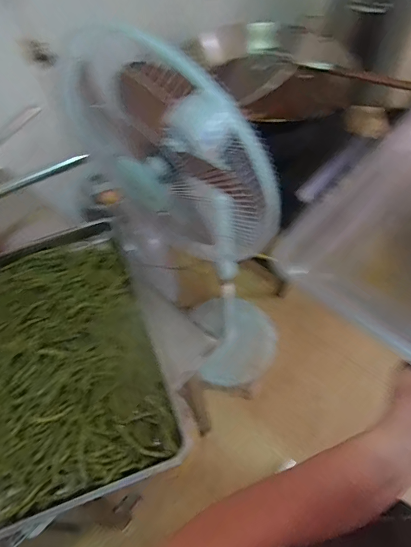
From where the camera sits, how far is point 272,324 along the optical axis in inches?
53.05

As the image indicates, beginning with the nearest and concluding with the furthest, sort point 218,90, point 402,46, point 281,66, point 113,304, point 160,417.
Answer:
point 218,90 < point 160,417 < point 113,304 < point 281,66 < point 402,46

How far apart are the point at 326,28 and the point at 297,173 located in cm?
59.6

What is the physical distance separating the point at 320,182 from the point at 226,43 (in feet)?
1.698

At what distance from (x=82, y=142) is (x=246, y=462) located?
3.563 ft

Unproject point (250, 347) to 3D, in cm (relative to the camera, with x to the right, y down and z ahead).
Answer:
(15.7, 26.1, 135.4)

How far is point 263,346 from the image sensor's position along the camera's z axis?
135.2 cm

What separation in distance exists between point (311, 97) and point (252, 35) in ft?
0.844

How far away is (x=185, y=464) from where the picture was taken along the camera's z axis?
4.055 feet

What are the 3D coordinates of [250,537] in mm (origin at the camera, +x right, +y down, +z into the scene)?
(36, 207, 300)

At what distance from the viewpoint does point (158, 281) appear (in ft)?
4.788

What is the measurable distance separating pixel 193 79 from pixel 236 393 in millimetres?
1074

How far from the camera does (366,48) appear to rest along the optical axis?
1.329m

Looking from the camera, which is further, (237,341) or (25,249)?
(237,341)

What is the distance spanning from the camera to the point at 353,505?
0.310 meters

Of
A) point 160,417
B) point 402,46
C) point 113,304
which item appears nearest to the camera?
point 160,417

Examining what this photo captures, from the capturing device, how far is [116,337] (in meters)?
0.734

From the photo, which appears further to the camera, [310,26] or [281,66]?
[310,26]

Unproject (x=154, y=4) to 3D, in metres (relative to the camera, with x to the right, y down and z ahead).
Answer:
(-0.178, -0.936, 1.333)

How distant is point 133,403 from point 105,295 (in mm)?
227

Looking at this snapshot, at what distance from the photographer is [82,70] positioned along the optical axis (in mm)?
612

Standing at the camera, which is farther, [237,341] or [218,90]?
[237,341]

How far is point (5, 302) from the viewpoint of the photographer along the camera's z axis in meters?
0.766
